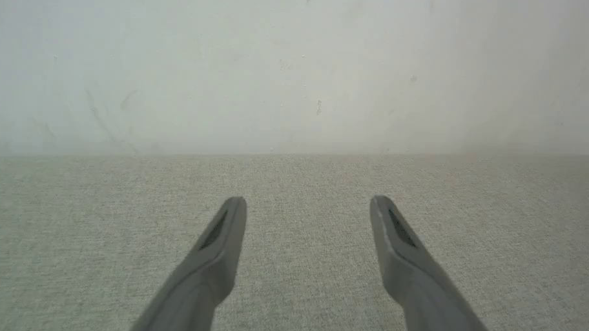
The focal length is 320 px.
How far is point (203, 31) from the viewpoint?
34.5 cm

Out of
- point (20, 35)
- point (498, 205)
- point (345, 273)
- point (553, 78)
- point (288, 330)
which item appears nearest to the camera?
point (288, 330)

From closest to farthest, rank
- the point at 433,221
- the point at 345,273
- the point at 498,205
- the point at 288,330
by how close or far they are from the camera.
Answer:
the point at 288,330
the point at 345,273
the point at 433,221
the point at 498,205

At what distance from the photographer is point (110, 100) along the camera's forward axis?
374mm

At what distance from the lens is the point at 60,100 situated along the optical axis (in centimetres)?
36.5

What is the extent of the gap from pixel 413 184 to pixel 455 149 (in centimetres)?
29.6

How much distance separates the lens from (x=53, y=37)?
0.326 m

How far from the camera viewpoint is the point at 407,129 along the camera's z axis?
472 millimetres

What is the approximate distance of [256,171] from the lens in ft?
0.909

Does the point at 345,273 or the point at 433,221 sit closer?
the point at 345,273

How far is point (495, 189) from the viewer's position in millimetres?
275

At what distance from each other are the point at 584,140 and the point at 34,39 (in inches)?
33.72

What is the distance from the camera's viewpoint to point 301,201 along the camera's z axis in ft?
0.790

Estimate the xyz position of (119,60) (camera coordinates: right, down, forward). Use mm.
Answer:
(-185, -112, 350)

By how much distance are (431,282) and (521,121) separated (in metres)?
0.570

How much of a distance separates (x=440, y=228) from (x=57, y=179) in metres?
0.288

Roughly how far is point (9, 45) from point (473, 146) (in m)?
0.622

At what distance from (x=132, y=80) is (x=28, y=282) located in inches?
9.90

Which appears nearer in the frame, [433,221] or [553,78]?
[433,221]

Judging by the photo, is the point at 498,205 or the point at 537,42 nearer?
the point at 498,205

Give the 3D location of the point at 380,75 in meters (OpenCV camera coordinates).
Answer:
(0.112, -0.118, 0.410)

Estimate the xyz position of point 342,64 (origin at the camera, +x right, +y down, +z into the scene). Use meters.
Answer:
(0.060, -0.126, 0.393)

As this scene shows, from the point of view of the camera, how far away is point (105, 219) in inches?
8.48
